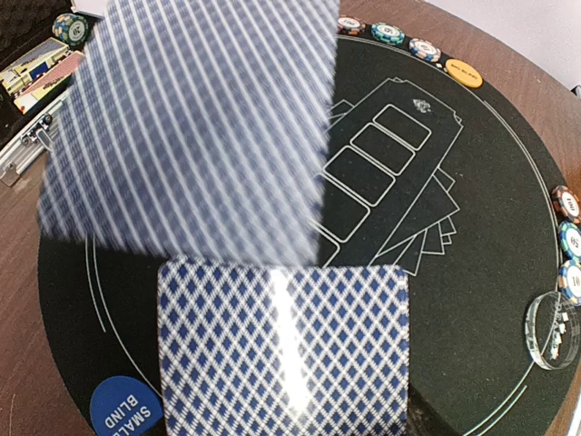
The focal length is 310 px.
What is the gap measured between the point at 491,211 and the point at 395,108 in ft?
0.399

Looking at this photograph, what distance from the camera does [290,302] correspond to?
0.068 m

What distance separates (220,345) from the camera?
0.198ft

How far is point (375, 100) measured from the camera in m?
0.252

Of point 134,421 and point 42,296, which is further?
point 42,296

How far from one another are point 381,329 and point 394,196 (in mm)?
154

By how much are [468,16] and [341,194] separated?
0.474 m

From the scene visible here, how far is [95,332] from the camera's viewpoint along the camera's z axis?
0.151 metres

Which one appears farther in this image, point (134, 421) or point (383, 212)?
point (383, 212)

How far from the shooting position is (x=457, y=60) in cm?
30.2

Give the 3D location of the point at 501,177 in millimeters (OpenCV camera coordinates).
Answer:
(180, -44, 228)

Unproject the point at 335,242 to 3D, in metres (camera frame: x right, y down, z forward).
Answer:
(0.023, 0.009, 0.190)

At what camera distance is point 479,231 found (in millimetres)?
202

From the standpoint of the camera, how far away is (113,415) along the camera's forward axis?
12.8 centimetres

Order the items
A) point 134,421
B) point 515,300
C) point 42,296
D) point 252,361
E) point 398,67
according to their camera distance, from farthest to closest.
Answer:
point 398,67, point 515,300, point 42,296, point 134,421, point 252,361

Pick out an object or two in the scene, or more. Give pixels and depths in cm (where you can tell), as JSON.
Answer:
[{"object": "blue button", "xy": [127, 409], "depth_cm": 13.1}, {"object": "chips", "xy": [567, 241]}, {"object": "orange button", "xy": [464, 73], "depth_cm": 29.0}, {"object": "black mat", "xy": [472, 227], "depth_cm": 20.3}]

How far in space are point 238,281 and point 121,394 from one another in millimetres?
138

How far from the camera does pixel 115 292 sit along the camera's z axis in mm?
163
